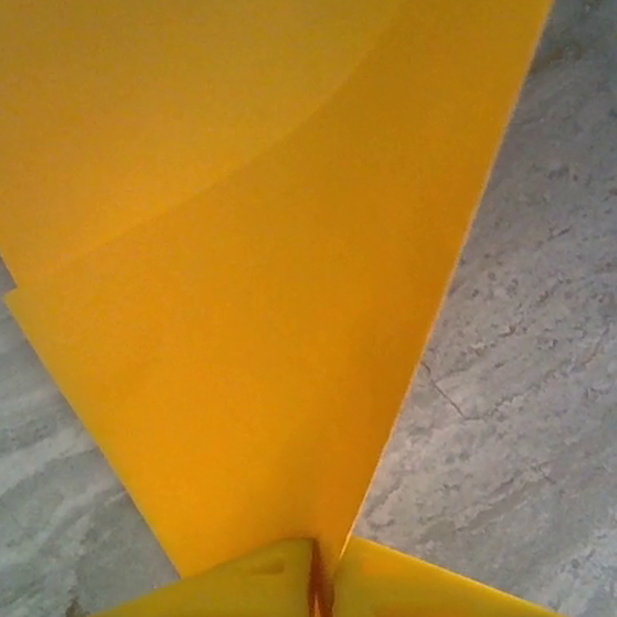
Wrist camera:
Would the hand remain short of the orange-yellow paper at pixel x=258, y=329 following a 9.2 millimeters forward move along its axis?
A. No
B. Yes
Answer: B. Yes
How do I reposition the tool tip sideways and up or down so it's aimed at the orange-yellow paper at pixel x=258, y=329?
A. 10 millimeters left, 31 millimeters down
B. 10 millimeters left, 31 millimeters up
Answer: B. 10 millimeters left, 31 millimeters up
